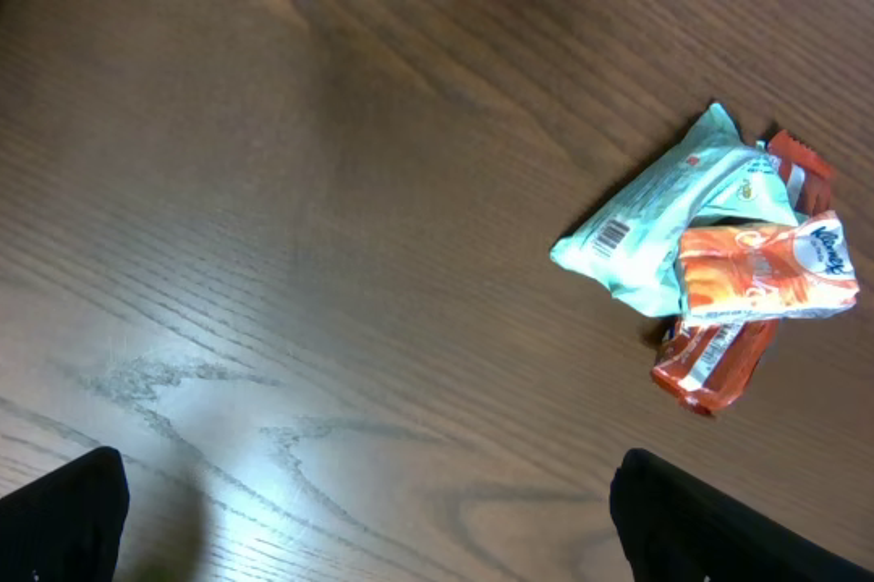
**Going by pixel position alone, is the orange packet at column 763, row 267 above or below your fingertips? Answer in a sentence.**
In the picture, the orange packet at column 763, row 267 is above the fingertips.

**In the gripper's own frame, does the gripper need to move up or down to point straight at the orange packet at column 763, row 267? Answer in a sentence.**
It's down.

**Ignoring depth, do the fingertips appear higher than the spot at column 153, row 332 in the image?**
Nope.

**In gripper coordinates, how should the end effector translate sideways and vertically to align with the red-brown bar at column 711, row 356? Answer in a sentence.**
You'd move 0.196 m right and 0.092 m down.

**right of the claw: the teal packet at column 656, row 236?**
yep

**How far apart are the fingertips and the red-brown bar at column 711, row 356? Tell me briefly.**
0.283 m from the fingertips.

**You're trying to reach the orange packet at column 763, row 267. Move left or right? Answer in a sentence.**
I'm going with right.

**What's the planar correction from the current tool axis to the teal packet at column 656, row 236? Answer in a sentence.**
Go 0.149 m right and 0.021 m down.

